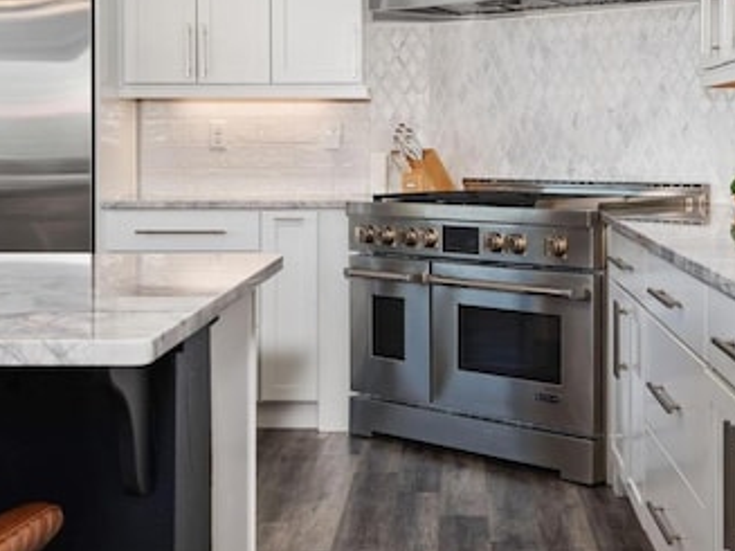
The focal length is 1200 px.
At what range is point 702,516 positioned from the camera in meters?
2.46

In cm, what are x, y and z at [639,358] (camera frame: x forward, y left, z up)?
(331, -76, -23)

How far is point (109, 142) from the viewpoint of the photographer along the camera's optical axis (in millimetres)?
4898

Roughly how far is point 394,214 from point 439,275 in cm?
29

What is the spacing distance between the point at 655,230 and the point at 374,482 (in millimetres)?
1379

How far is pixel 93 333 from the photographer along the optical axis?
5.11 ft

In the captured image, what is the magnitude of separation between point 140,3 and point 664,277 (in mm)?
2919

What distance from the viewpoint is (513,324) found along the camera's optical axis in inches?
164

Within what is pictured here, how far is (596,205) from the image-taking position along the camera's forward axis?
13.1 feet

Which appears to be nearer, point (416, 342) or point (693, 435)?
point (693, 435)

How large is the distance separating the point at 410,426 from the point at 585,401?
0.78 metres

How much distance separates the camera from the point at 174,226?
4795 mm

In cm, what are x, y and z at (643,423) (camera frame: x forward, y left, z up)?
(323, -75, -40)

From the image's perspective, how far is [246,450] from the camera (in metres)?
2.39

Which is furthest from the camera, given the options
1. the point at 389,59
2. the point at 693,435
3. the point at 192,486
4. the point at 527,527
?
the point at 389,59

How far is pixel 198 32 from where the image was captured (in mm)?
4966

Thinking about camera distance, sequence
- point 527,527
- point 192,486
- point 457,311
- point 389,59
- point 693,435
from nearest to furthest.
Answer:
point 192,486 < point 693,435 < point 527,527 < point 457,311 < point 389,59

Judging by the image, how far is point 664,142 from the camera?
4.55m

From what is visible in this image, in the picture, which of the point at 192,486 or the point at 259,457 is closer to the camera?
the point at 192,486

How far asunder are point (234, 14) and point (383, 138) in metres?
0.83

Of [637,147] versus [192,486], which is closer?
[192,486]

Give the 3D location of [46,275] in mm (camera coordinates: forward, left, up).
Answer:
(2210, 576, 2)

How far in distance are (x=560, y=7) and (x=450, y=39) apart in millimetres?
614
